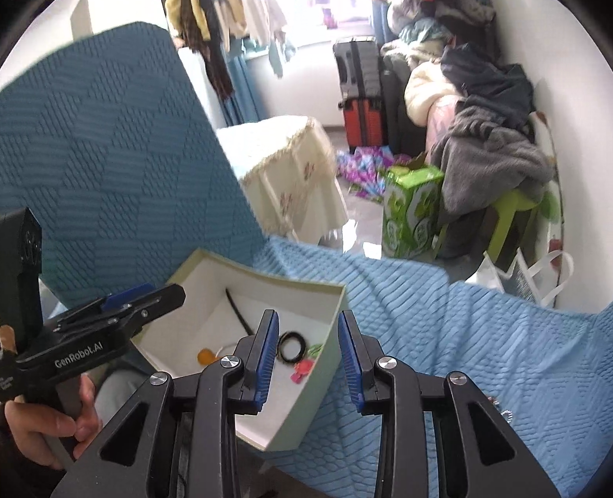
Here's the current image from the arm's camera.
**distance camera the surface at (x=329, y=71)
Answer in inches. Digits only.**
64.4

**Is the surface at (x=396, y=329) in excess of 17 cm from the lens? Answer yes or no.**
Yes

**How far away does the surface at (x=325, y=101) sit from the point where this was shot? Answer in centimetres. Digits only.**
187.9

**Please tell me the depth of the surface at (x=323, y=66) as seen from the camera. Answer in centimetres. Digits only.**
161.2

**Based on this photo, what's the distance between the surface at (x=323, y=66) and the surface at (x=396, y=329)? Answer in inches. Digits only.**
83.9

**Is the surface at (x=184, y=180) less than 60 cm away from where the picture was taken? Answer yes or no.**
Yes

